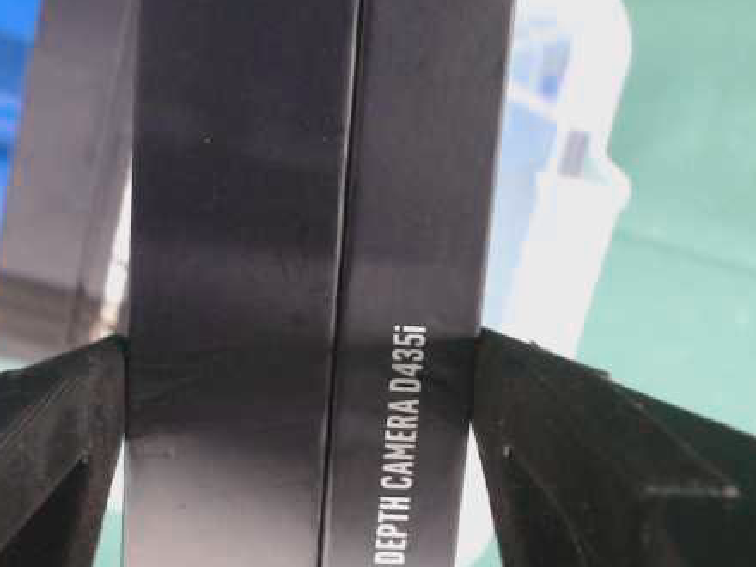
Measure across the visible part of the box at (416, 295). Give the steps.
True size ~ 1.8 cm
Endpoints: (341, 289), (480, 301)
Size in pixels = sqrt((480 - 341)**2 + (301 - 289)**2) = 140 px
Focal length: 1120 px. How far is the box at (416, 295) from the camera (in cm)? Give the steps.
Depth = focal length * true size / size in pixels = 1120 * 1.8 / 140 = 14.4 cm
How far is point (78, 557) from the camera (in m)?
0.129
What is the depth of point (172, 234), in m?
0.141
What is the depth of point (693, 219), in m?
0.479
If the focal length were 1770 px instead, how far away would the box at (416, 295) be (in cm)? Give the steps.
Depth = focal length * true size / size in pixels = 1770 * 1.8 / 140 = 22.8 cm
